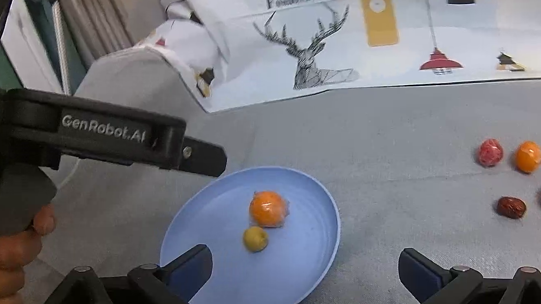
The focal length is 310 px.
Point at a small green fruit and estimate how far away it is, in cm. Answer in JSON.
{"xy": [256, 239], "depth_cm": 30.3}
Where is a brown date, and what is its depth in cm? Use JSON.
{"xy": [511, 207], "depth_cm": 25.8}
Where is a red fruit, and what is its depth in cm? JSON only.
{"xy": [490, 152], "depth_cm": 30.9}
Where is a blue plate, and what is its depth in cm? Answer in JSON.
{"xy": [309, 190], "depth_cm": 33.8}
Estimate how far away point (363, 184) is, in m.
0.350
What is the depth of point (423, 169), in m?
0.341
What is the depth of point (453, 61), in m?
0.486
